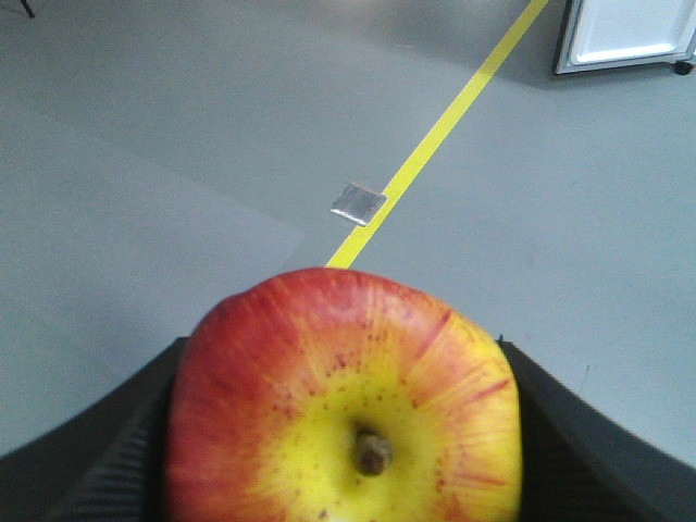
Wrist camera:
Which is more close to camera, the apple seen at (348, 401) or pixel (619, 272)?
The apple seen at (348, 401)
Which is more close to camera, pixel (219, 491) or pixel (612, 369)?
Pixel (219, 491)
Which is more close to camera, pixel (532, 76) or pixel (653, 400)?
Pixel (653, 400)
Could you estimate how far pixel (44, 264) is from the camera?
1.461 m
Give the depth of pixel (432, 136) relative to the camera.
1.587 m
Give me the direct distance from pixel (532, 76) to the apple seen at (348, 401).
1.787 m
